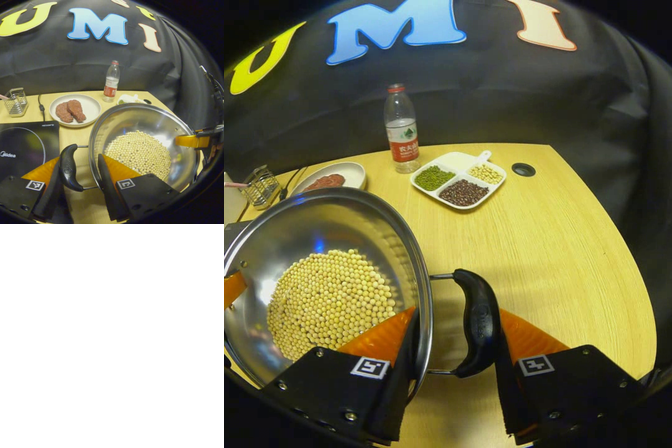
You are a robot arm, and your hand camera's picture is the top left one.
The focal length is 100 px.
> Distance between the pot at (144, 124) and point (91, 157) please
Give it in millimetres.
approximately 205 millimeters
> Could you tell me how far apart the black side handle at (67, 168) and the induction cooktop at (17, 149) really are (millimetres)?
approximately 180 millimeters
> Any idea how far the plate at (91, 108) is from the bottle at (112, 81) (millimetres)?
approximately 170 millimeters
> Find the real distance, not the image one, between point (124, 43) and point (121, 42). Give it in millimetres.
approximately 18 millimeters
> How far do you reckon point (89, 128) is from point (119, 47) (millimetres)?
approximately 519 millimeters
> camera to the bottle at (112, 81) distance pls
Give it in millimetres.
approximately 443 millimeters
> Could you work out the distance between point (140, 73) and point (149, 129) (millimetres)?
approximately 497 millimeters
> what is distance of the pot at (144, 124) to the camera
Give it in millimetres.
approximately 285 millimeters
